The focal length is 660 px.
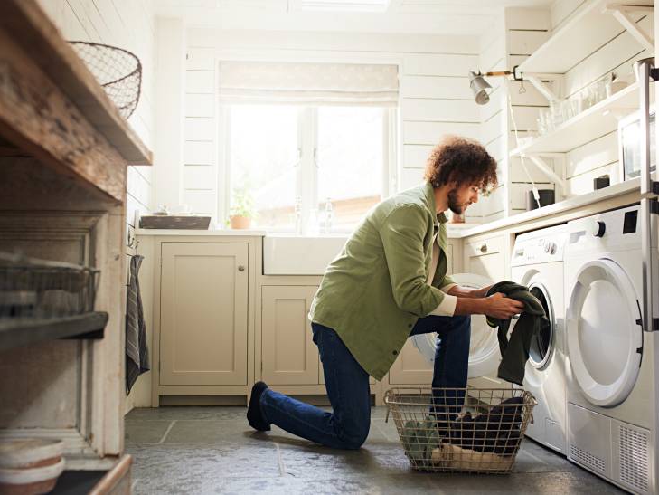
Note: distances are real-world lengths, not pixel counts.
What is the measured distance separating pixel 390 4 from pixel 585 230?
2.16 meters

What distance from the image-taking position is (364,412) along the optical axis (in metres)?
2.35

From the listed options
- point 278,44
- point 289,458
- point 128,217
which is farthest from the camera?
point 278,44

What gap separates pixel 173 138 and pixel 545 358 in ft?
8.35

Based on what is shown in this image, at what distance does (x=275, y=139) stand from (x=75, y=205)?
300 centimetres

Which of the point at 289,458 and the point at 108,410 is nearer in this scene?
the point at 108,410

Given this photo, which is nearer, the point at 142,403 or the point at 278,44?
the point at 142,403

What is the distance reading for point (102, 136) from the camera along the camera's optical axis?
1.27 metres

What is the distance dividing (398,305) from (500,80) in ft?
7.45

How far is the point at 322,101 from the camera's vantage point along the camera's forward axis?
4238 mm

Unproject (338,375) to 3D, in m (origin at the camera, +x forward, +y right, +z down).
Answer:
(2.31, 0.03, 0.44)

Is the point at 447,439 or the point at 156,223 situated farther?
the point at 156,223

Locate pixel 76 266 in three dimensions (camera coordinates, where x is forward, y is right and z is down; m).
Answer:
(1.20, -0.46, 0.03)

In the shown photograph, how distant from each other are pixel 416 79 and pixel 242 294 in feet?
6.09

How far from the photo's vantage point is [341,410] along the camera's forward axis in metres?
2.34

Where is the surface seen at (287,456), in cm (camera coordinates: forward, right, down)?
(231, -15, 73)

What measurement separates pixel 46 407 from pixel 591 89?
260 centimetres

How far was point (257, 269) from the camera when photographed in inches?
139

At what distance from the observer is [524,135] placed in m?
3.85

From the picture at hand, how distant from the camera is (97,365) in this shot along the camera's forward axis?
1.37m

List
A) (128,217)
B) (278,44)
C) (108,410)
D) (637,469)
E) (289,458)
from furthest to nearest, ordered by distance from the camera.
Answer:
(278,44)
(128,217)
(289,458)
(637,469)
(108,410)

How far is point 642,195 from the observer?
1.90 meters

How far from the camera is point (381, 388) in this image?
11.7 ft
